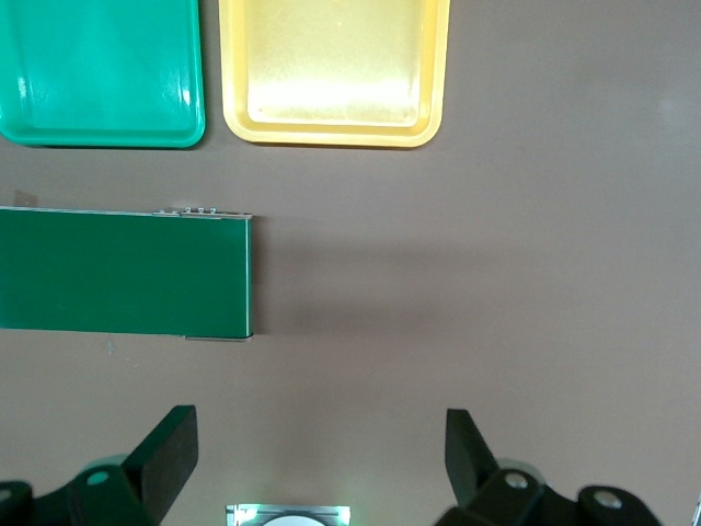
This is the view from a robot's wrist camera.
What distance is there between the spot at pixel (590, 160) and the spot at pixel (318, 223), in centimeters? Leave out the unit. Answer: 36.8
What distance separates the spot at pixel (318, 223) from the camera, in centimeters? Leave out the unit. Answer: 56.6
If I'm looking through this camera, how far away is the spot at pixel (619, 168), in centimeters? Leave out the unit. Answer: 55.6
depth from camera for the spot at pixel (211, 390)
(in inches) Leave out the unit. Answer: 24.3
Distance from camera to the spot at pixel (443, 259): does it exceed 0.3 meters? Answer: yes
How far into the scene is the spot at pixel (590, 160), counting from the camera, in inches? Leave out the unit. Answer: 21.8
